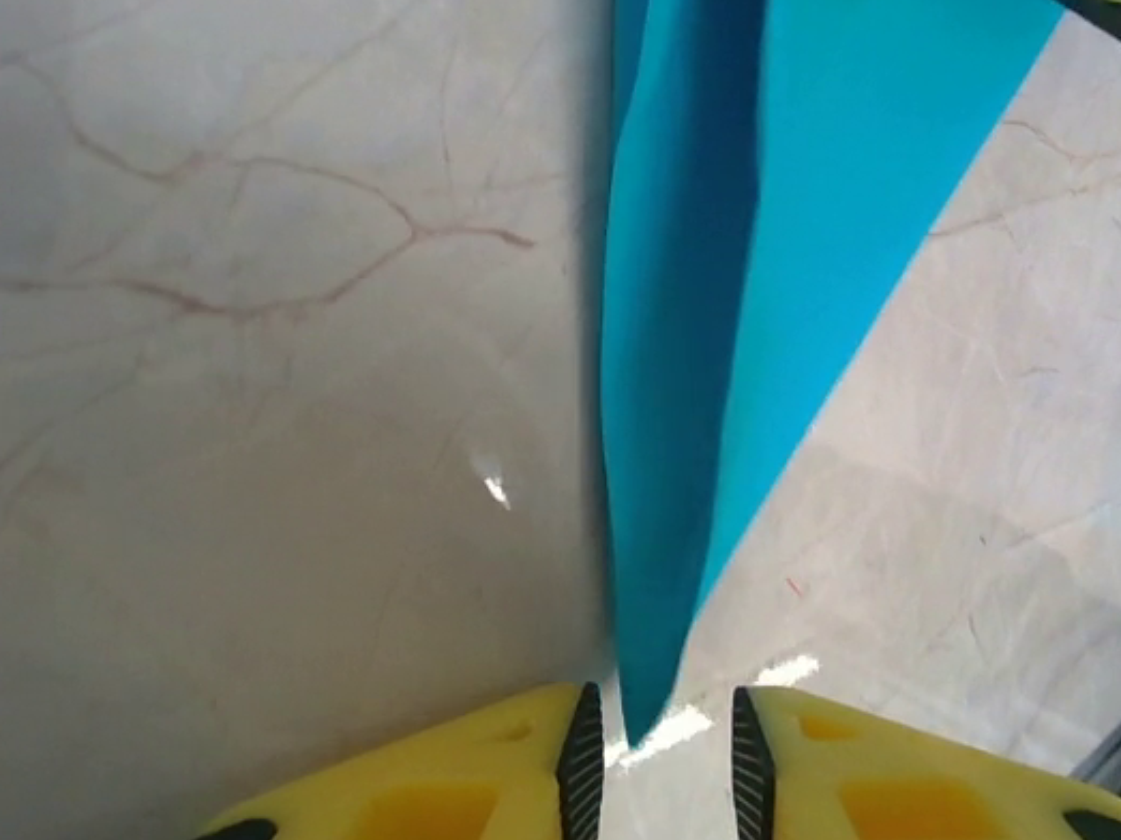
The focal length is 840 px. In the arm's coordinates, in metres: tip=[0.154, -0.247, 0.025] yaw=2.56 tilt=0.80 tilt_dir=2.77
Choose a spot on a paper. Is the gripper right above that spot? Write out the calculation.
Paper: pixel (843, 151)
Where the gripper would land: (638, 710)
Error right in the picture ≈ 0.038 m
Error up in the picture ≈ 0.061 m
Picture right, in the arm's axes = (cos(yaw), sin(yaw)) = (cos(2.56), sin(2.56)) = (-0.836, 0.549)
Picture up, in the arm's axes = (-sin(yaw), cos(yaw)) = (-0.549, -0.836)
Move = error right × picture right + error up × picture up = 0.038 × (-0.836, 0.549) + 0.061 × (-0.549, -0.836) = (-0.065, -0.030) m
Goal = tip + move = (0.154, -0.247) + (-0.065, -0.030) = (0.089, -0.277) m
Distance to move = √((-0.065)² + (-0.030)²) = 0.072 m
Lined up (within 0.02 m)? 0.072 ≥ 0.02, so no
